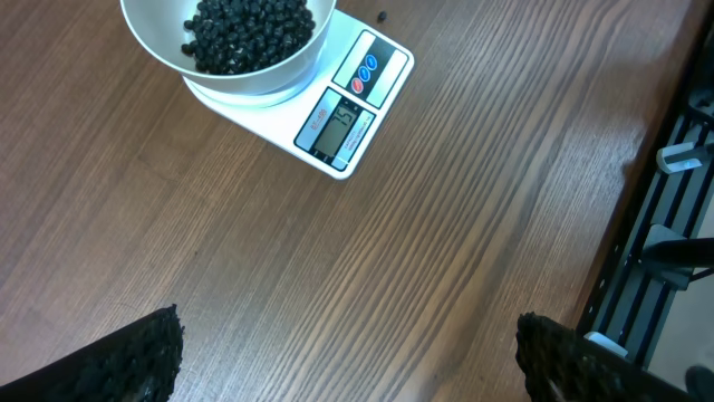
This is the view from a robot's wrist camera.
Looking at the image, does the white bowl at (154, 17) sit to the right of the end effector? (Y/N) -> N.
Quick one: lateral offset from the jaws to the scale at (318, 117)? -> Left 3.7 centimeters.
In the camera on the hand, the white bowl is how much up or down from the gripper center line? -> Up 7.9 centimeters.
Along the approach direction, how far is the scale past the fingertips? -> 27.3 centimeters.
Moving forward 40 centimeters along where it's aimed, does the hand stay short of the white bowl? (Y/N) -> N.
